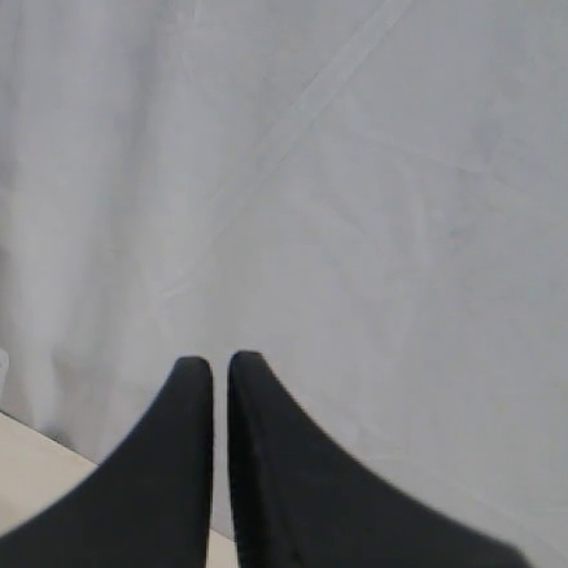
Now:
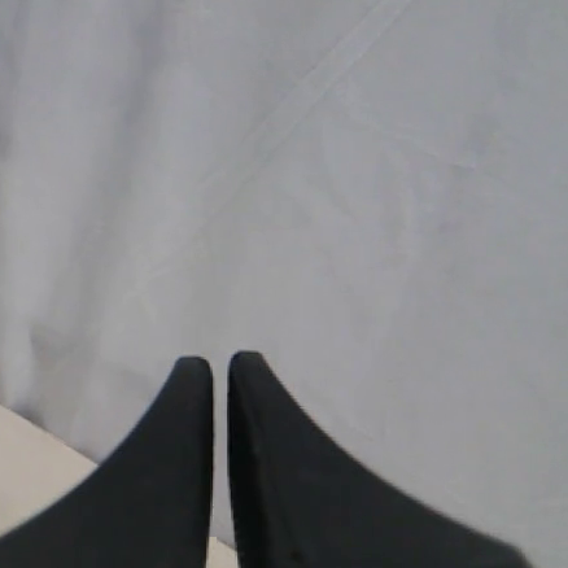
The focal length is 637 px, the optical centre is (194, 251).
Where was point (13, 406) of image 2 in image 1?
[40, 428]
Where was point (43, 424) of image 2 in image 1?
[71, 445]
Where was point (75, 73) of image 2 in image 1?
[76, 100]
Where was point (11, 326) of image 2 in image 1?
[31, 351]
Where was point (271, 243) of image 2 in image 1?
[280, 257]
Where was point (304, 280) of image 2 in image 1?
[315, 292]
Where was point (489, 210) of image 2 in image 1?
[497, 213]
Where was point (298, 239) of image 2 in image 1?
[307, 252]
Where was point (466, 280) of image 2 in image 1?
[478, 285]
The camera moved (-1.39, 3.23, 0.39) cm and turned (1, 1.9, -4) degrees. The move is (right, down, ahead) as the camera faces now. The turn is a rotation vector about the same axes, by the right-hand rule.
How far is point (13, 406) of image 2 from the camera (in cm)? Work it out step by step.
In image 1: (40, 428)
Lens distortion: small
Without the rotation = (40, 428) rotated by (-1, -1.9, 4) degrees = (4, 430)
Disparity in y = 430 − 406 = 24 px
Pixels from centre = 430 − 251 = 179 px
Depth = (focal length × move down − pixels from centre × move ahead) / disparity = (637 × 3.23 − 179 × 0.39) / 24 = (2057.51 − 69.81) / 24 = 1987.7 / 24 = 82.8 cm
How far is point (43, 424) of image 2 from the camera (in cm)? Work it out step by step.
In image 1: (71, 445)
Lens distortion: small
Without the rotation = (71, 445) rotated by (-1, -1.9, 4) degrees = (34, 449)
Disparity in y = 449 − 424 = 25 px
Pixels from centre = 449 − 251 = 198 px
Depth = (focal length × move down − pixels from centre × move ahead) / disparity = (637 × 3.23 − 198 × 0.39) / 25 = (2057.51 − 77.22) / 25 = 1980.29 / 25 = 79.2 cm
